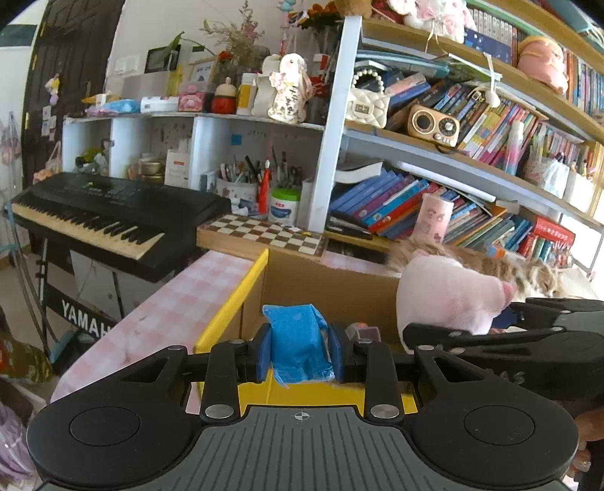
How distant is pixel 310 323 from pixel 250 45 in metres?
0.857

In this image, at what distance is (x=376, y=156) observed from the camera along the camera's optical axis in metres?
0.823

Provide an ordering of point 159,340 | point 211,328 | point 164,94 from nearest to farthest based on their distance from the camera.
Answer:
point 211,328
point 159,340
point 164,94

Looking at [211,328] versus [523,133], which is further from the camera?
[523,133]

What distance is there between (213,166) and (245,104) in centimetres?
28.7

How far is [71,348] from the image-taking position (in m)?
0.847

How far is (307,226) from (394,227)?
0.786 feet

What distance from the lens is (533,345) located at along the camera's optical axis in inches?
3.67

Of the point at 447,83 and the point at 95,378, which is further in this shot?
the point at 447,83

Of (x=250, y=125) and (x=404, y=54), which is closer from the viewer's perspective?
(x=404, y=54)

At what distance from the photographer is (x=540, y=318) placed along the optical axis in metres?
0.142

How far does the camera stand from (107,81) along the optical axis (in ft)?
3.002

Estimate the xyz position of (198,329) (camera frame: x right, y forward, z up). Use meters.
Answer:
(-0.150, 0.375, -0.099)

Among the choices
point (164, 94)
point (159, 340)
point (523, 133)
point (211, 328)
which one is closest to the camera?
point (211, 328)

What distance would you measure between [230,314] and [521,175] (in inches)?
32.78

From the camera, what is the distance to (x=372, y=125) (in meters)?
0.596

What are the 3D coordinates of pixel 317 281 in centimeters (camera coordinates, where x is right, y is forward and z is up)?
(1.9, 38.8, -2.9)

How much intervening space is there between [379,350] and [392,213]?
2.261 ft

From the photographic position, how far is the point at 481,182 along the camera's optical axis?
0.713m

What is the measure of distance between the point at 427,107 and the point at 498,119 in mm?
215

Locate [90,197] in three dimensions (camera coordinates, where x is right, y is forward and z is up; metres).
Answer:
(-0.669, 0.680, 0.196)

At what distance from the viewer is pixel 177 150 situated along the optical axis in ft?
2.737

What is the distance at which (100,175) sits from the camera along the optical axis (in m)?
0.888
